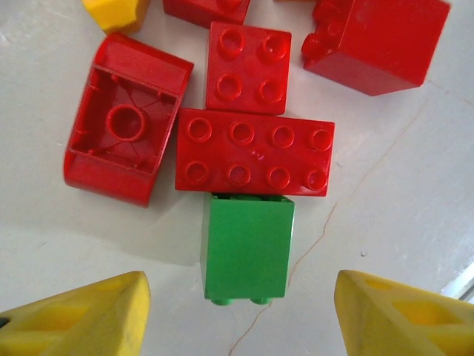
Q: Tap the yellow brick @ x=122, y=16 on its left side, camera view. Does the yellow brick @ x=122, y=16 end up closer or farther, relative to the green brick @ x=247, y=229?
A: closer
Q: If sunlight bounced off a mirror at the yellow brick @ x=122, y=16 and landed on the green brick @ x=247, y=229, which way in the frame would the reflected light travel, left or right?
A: right
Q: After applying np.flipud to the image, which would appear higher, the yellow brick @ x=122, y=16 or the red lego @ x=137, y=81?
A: the red lego
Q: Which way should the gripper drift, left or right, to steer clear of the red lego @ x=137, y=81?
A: right
